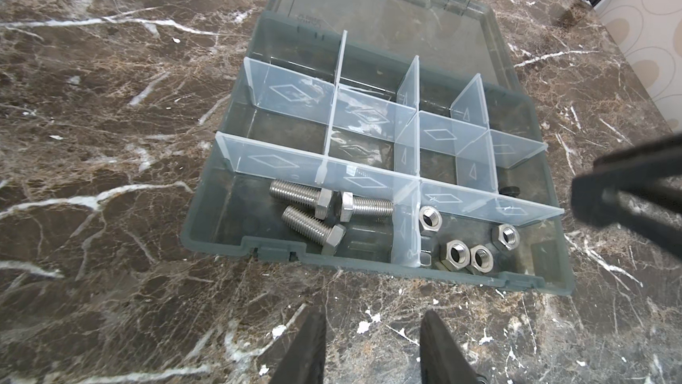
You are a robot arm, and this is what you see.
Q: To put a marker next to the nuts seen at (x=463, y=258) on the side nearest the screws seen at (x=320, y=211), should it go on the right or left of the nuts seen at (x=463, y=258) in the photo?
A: left
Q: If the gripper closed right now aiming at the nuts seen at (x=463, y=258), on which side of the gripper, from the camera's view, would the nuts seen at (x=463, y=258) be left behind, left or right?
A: right
